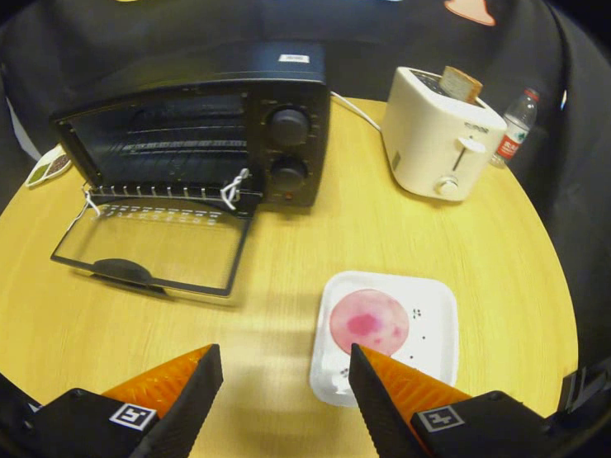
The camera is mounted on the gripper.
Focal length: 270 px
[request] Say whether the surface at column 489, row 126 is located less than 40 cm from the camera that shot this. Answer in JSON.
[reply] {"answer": true}
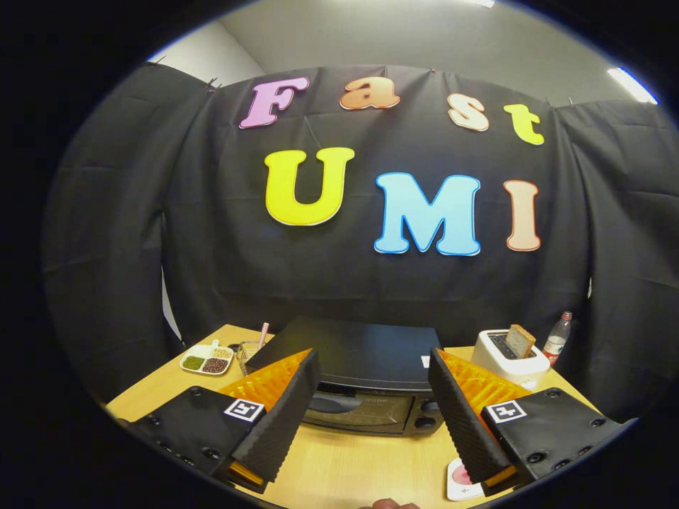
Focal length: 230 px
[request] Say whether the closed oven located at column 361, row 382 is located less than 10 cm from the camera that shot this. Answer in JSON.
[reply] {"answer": false}
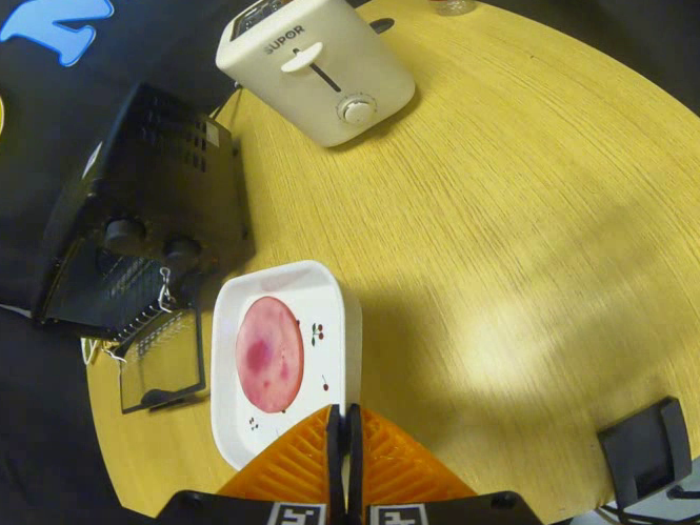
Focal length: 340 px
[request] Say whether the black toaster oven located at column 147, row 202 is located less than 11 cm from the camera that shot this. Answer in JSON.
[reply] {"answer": false}
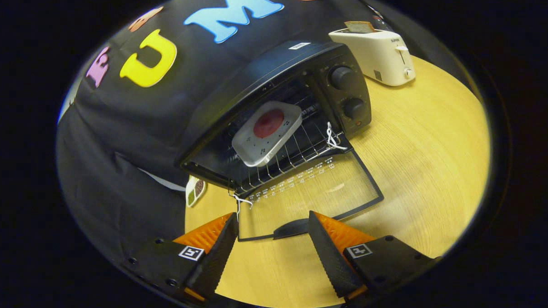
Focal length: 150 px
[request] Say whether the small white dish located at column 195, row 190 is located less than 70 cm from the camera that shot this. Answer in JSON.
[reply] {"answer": true}
